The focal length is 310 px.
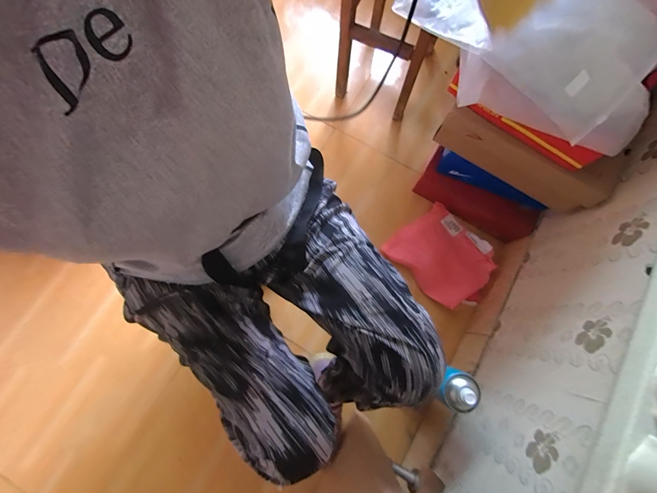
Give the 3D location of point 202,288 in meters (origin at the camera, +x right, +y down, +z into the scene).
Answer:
(-0.173, 0.059, 0.423)

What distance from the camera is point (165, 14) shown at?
0.514 feet

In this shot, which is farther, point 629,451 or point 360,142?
point 360,142

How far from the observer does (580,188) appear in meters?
0.56

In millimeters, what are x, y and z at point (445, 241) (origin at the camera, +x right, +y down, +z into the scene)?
(330, -15, 862)

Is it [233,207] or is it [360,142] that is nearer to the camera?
[233,207]

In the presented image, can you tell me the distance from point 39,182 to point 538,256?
0.83 m

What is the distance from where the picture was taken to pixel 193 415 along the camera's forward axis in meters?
0.78

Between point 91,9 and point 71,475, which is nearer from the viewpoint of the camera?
point 91,9

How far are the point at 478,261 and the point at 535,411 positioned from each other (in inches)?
16.74

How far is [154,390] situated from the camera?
800 millimetres

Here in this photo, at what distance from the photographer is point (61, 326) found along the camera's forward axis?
2.738 ft

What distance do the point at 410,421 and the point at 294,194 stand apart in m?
0.66

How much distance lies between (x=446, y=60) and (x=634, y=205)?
0.72 m

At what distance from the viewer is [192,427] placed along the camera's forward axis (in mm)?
771

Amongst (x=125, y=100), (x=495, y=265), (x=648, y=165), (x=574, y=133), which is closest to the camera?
(x=125, y=100)

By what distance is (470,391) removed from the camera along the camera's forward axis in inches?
19.35

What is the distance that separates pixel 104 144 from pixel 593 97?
0.60m

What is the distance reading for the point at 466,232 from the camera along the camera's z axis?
0.86 m

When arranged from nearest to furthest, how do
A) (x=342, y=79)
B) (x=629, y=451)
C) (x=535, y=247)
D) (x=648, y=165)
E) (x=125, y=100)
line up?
(x=125, y=100) < (x=629, y=451) < (x=648, y=165) < (x=535, y=247) < (x=342, y=79)

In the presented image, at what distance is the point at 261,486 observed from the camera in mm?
725

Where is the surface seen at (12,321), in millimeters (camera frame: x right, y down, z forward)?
(-858, 205, 832)

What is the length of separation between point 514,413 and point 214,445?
677 mm
